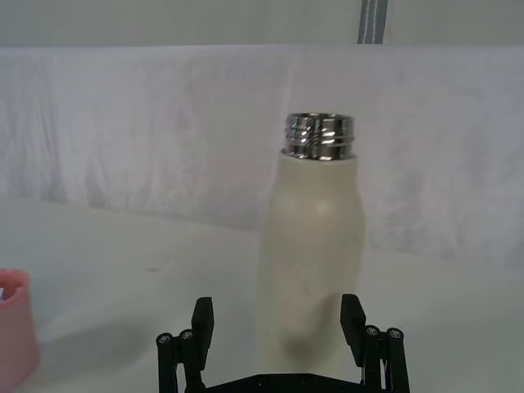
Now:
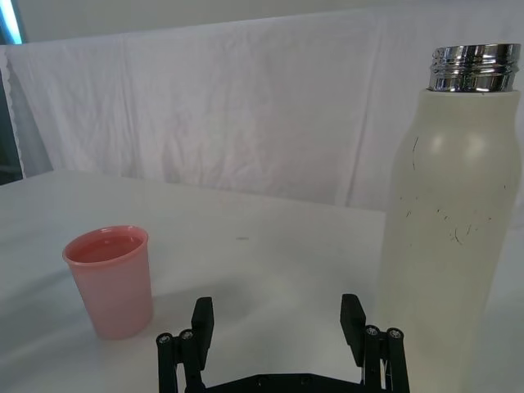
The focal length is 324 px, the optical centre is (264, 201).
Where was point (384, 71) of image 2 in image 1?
[300, 105]
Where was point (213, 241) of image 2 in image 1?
[124, 273]
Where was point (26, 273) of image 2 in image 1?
out of view
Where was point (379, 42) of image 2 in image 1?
[295, 78]
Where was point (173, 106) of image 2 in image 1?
[96, 126]
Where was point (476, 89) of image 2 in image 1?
[320, 157]
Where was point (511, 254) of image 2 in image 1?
[406, 279]
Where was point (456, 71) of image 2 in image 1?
[303, 140]
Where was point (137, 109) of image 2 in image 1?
[58, 127]
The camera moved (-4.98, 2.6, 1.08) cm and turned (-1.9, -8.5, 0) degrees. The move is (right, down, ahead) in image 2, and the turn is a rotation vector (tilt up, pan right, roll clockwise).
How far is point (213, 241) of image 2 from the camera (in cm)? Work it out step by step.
In image 1: (124, 273)
Lens distortion: small
Without the rotation = (124, 273) rotated by (1.9, 8.5, 0) degrees = (179, 258)
Shift in x = 179 - 213 = -34 px
Pixels from centre = 179 - 264 = -85 px
Depth = (focal length × move right - pixels from centre × move ahead) / shift = (324 × (-4.98) - (-85) × 1.08) / (-34) = (-1613.52 - (-91.8)) / (-34) = -1521.72 / (-34) = 44.8 cm
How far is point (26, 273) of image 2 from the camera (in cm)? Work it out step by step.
In image 1: out of view, so can't triangulate
Depth by eye ≈ 37.5 cm
